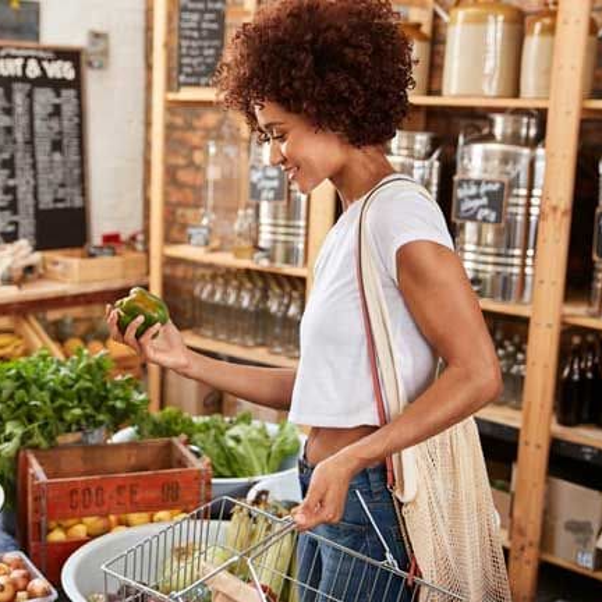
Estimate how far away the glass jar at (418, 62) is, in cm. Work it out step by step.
Edge pixels: (415, 22), (423, 95)
True size ≈ 28.1 cm
Apparent size = sqrt((423 - 415)^2 + (95 - 22)^2) = 73 px
Focal length ≈ 1040 px
Depth = focal length * true size / apparent size = 1040 * 28.1 / 73 = 400.3 cm
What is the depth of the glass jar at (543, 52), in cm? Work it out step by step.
Edge pixels: (546, 9), (546, 98)
True size ≈ 29.4 cm
Apparent size = 98 - 9 = 89 px
Depth = focal length * true size / apparent size = 1040 * 29.4 / 89 = 343.6 cm
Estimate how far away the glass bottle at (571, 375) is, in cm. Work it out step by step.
Edge pixels: (572, 336), (569, 425)
True size ≈ 30.3 cm
Apparent size = sqrt((572 - 569)^2 + (425 - 336)^2) = 89 px
Depth = focal length * true size / apparent size = 1040 * 30.3 / 89 = 354.1 cm
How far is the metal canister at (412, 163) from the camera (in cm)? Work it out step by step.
Edge pixels: (432, 132), (432, 196)
True size ≈ 23.1 cm
Apparent size = 196 - 132 = 64 px
Depth = focal length * true size / apparent size = 1040 * 23.1 / 64 = 375.4 cm
